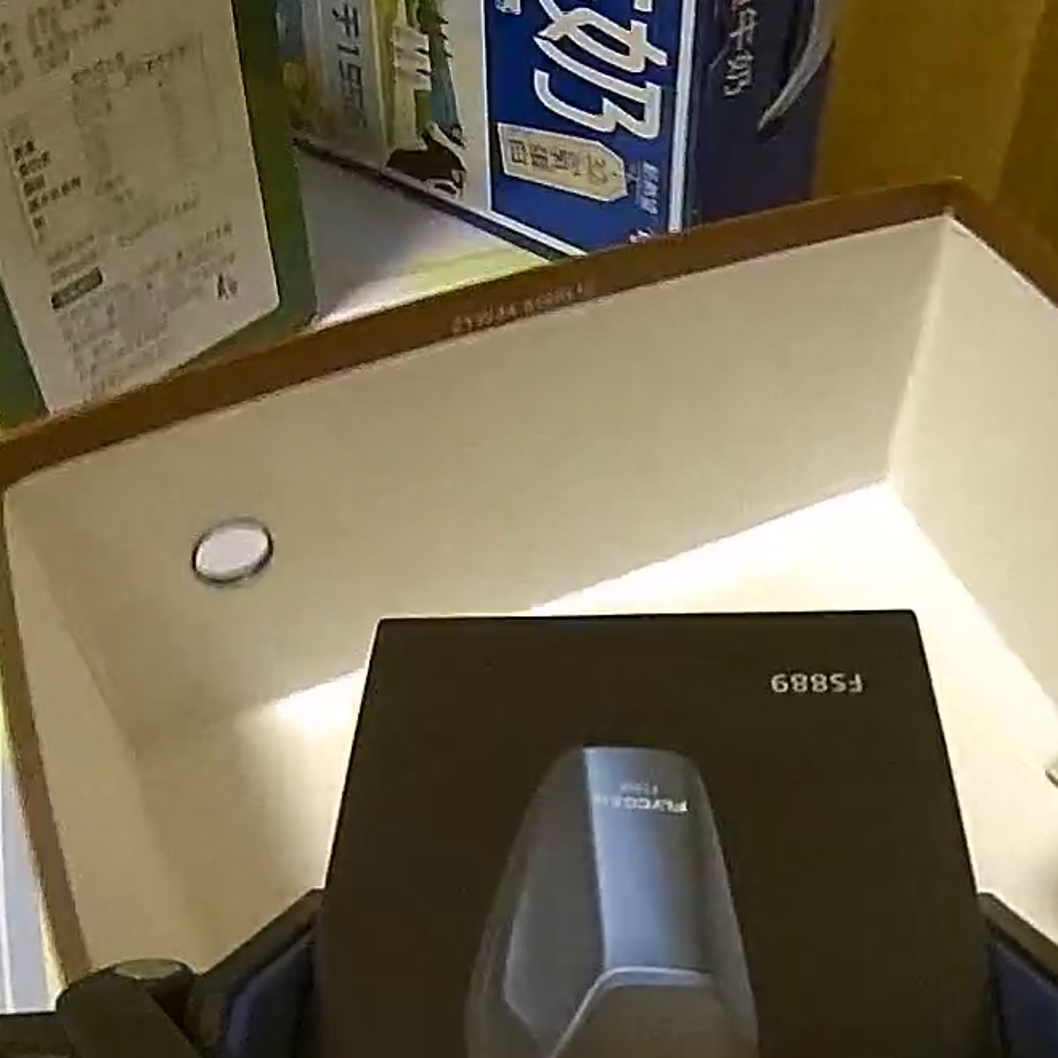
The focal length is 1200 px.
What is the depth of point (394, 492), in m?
0.27
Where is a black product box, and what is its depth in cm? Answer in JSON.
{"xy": [654, 960], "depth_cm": 11.8}
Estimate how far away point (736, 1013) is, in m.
0.12
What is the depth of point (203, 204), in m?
0.34
